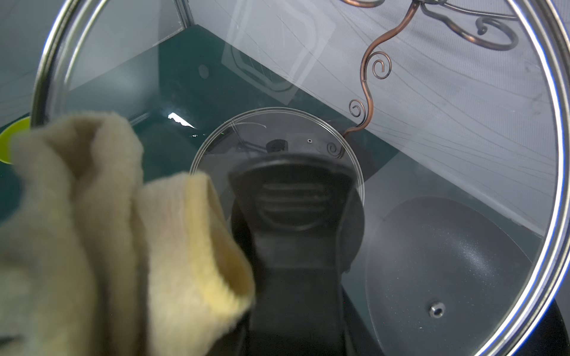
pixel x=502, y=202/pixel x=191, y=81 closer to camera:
Pixel x=502, y=202
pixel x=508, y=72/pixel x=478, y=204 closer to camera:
Pixel x=508, y=72
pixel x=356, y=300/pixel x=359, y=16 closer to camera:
Pixel x=356, y=300
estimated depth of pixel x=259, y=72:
0.64 m
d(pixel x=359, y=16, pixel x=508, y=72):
0.28 m
